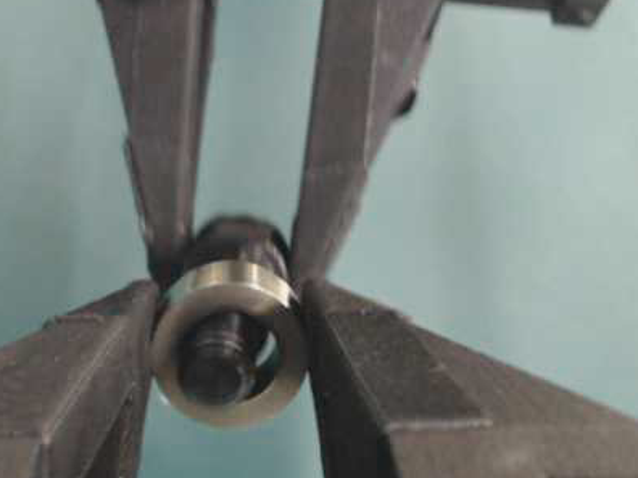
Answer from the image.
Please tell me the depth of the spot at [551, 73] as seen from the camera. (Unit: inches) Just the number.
16.9
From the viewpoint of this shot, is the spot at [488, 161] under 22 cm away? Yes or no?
No
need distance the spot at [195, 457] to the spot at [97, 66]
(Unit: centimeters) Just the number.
16.3
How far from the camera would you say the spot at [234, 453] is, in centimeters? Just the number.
28.6
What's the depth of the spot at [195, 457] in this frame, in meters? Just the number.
0.283
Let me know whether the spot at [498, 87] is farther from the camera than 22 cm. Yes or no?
Yes
